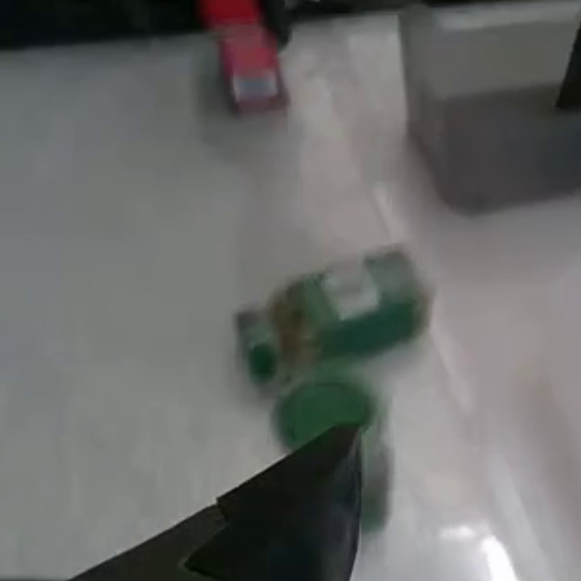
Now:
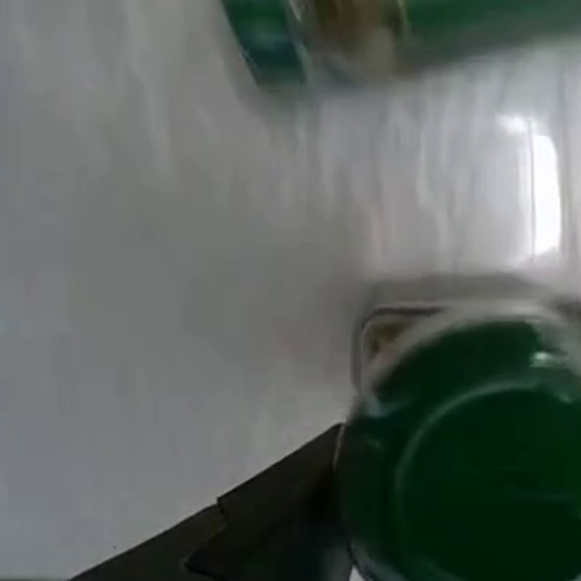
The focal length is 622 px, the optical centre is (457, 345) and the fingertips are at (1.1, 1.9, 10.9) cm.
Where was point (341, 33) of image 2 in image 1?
[288, 350]
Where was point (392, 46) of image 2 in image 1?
[310, 352]
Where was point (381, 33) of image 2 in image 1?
[308, 349]
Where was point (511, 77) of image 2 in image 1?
[368, 367]
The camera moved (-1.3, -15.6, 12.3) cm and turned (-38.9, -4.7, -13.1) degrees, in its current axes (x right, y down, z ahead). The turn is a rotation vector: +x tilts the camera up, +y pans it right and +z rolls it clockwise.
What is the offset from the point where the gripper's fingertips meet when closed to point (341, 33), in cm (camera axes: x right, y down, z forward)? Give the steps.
In image 1: (288, 350)
Lens distortion: small
Without the rotation = (288, 350) rotated by (38.9, 4.7, 13.1) degrees = (365, -189)
Shift in y = -189 − 33 = -222 px
Pixels from centre = -189 − 345 = -534 px
Depth = (focal length × move down − pixels from centre × move ahead) ÷ shift = (622 × (-15.6) − (-534) × 12.3) ÷ (-222) = (-9703.2 − (-6568.2)) ÷ (-222) = -3135 ÷ (-222) = 14.1 cm
Right of the camera = (x − centre x) × depth ÷ focal length = (341 − 457) × 14.1 ÷ 622 = -2.6 cm
Down from the camera = (y − centre y) × depth ÷ focal length = (33 − 345) × 14.1 ÷ 622 = -7.1 cm
From the fingertips = (right, down, depth) − fingertips = (-2.6, -7.1, 14.1) − (1.1, 1.9, 10.9) = (-3.7, -9.0, 3.2) cm
Would the fingertips close on that exact spot? no
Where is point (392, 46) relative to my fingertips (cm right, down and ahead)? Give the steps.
In image 1: (310, 352)
Lens distortion: small
Without the rotation = (310, 352) rotated by (38.9, 4.7, 13.1) degrees = (392, -179)
Shift in y = -179 − 46 = -225 px
Pixels from centre = -179 − 345 = -524 px
Depth = (focal length × move down − pixels from centre × move ahead) ÷ shift = (622 × (-15.6) − (-524) × 12.3) ÷ (-225) = (-9703.2 − (-6445.2)) ÷ (-225) = -3258 ÷ (-225) = 14.5 cm
Right of the camera = (x − centre x) × depth ÷ focal length = (392 − 457) × 14.5 ÷ 622 = -1.5 cm
Down from the camera = (y − centre y) × depth ÷ focal length = (46 − 345) × 14.5 ÷ 622 = -7.0 cm
From the fingertips = (right, down, depth) − fingertips = (-1.5, -7.0, 14.5) − (1.1, 1.9, 10.9) = (-2.6, -8.9, 3.6) cm
Would the fingertips close on that exact spot? no
